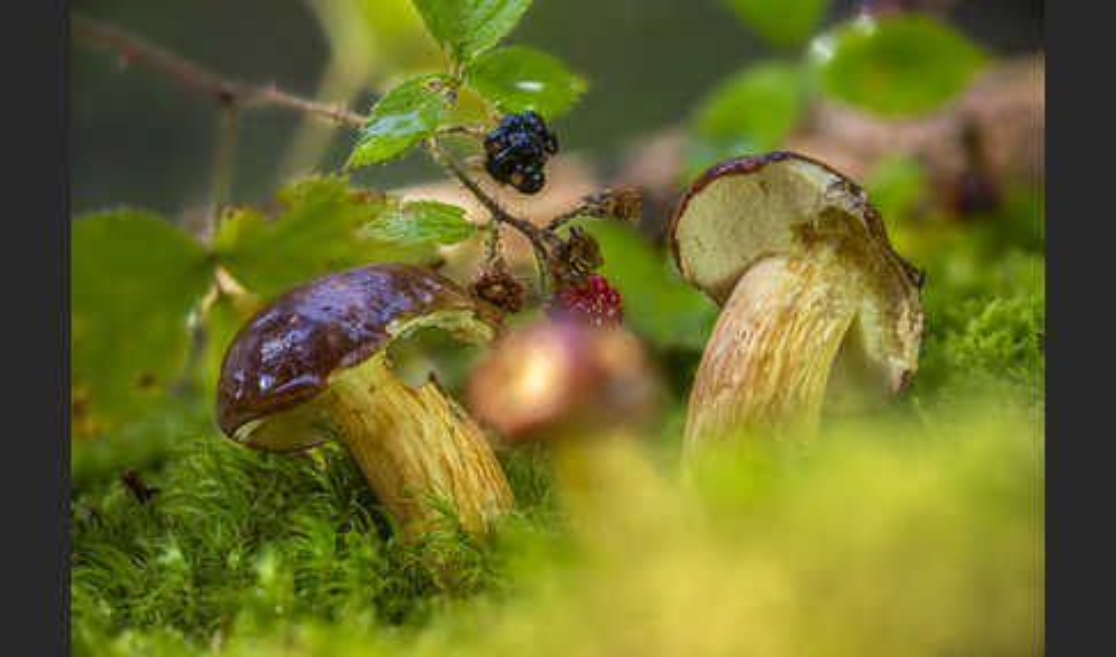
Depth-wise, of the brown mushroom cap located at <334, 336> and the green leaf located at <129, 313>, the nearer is the brown mushroom cap.
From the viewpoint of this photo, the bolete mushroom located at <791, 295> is twenty-six centimetres away.
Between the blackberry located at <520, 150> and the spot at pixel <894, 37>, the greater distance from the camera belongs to the spot at pixel <894, 37>.
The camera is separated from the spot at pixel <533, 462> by twenty-six centimetres.
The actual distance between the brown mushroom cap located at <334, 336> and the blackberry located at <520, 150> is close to six centimetres.
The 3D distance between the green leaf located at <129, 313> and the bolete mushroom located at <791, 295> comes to twenty centimetres.
